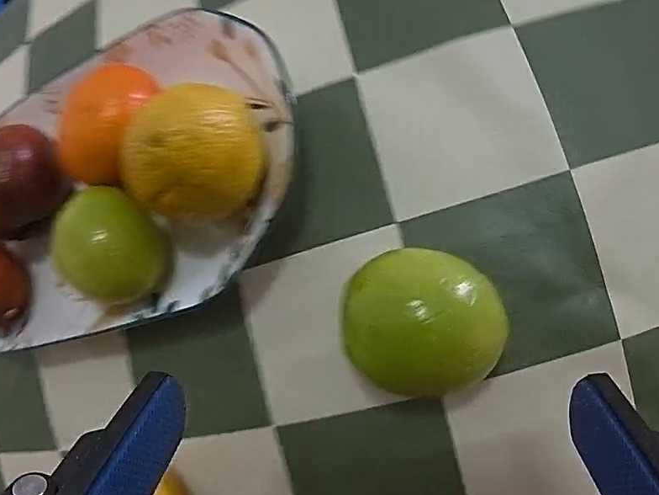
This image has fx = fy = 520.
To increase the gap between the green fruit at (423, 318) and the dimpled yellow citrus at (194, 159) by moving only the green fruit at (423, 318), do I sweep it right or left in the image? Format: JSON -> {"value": "right"}
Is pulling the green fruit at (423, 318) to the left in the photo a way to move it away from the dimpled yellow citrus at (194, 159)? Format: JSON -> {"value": "no"}
